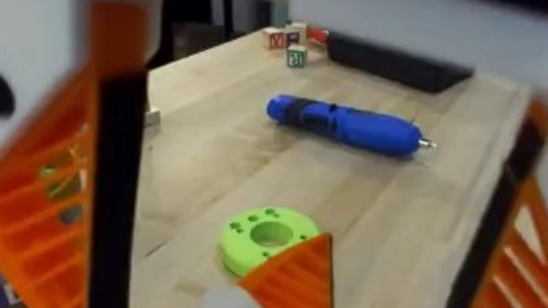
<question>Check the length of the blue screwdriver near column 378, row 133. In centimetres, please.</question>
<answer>It comes to about 22.5 cm.</answer>
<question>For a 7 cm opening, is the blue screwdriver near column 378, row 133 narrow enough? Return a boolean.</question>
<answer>True</answer>
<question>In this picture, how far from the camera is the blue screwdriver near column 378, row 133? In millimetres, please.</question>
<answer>I'd estimate 579 mm.</answer>
